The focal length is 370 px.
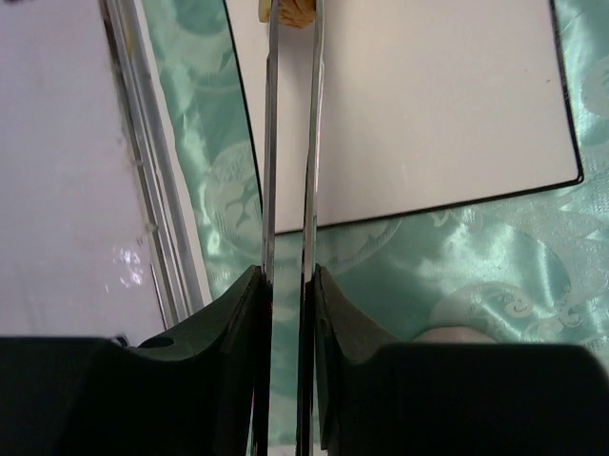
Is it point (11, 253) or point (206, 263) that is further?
point (11, 253)

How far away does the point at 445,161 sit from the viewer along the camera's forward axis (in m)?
0.251

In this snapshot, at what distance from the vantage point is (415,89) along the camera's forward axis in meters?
0.254

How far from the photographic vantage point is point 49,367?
0.108ft

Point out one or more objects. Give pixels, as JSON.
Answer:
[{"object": "slice", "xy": [289, 11]}]

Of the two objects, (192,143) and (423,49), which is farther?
(192,143)

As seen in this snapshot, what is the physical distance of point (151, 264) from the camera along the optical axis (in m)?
0.363

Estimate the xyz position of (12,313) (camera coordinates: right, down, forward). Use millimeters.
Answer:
(-351, 97, 442)

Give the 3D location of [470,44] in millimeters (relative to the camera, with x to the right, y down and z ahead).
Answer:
(107, -123, 239)

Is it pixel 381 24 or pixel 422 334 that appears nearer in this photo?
pixel 381 24

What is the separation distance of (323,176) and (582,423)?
258 millimetres

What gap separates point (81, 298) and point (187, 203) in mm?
178

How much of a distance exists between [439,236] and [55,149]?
39.0 centimetres

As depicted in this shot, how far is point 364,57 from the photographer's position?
10.35 inches

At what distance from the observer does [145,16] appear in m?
0.333

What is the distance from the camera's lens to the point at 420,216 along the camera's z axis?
269 mm

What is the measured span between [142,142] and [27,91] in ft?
0.535

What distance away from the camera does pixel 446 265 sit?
0.881 feet
